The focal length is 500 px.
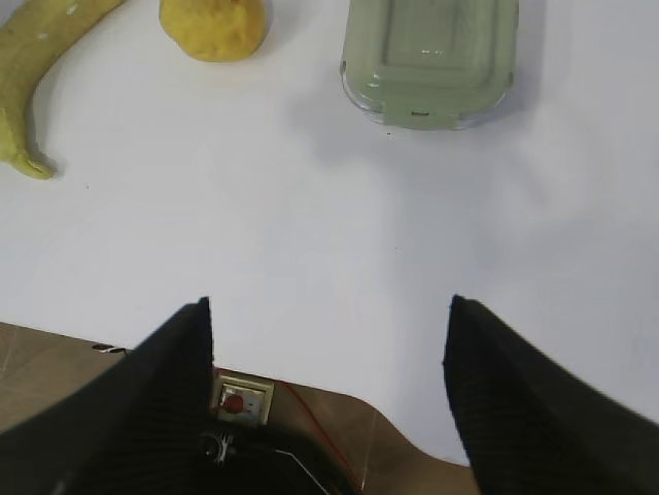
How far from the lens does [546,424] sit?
7.2 centimetres

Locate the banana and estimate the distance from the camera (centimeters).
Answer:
[35, 73], 39.7 centimeters

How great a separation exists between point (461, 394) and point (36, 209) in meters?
0.369

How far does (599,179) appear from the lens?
1.096 ft

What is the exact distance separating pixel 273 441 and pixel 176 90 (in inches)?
33.64

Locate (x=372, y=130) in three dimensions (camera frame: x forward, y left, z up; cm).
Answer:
(36.3, -2.9, 7.0)

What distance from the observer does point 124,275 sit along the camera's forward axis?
0.358 meters

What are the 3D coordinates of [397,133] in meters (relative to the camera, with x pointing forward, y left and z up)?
(0.359, -0.047, 0.067)

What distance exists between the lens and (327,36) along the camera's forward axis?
387 mm

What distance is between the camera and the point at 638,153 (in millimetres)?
335

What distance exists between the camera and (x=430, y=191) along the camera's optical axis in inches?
13.62

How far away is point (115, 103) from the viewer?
394mm

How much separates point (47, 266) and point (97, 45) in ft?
0.591

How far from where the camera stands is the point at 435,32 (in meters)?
0.316

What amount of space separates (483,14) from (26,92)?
341 millimetres
